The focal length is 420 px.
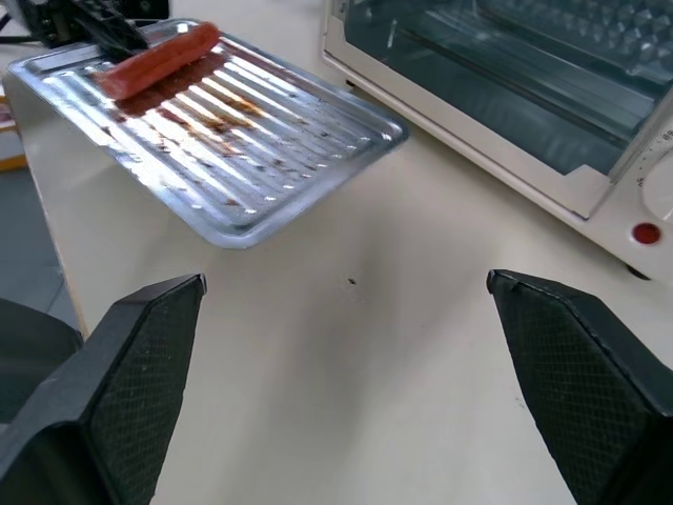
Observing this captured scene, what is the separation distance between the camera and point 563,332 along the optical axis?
0.240 feet

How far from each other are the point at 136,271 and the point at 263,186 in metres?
0.099

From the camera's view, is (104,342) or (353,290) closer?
(104,342)

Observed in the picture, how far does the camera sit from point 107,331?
68 millimetres

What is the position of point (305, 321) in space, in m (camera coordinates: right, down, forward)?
(-0.014, 0.038, 0.231)

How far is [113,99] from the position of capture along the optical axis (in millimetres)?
247

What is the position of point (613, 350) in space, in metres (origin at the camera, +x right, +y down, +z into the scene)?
(0.044, 0.015, 0.063)

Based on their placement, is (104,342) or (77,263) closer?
(104,342)

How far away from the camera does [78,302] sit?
0.761 ft

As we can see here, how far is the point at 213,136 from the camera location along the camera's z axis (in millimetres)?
236

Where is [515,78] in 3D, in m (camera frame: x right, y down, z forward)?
(0.122, -0.115, 0.272)

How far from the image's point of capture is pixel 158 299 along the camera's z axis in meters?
0.077

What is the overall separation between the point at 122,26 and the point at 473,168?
0.272 meters

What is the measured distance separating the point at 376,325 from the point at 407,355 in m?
0.023

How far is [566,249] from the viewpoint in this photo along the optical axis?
280 millimetres

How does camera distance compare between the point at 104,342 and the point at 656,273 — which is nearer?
the point at 104,342

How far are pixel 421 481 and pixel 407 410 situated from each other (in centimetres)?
3.2

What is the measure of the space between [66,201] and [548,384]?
30.8cm

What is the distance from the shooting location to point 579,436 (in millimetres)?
68

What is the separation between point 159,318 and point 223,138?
17.9 centimetres

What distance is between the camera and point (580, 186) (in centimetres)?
26.1
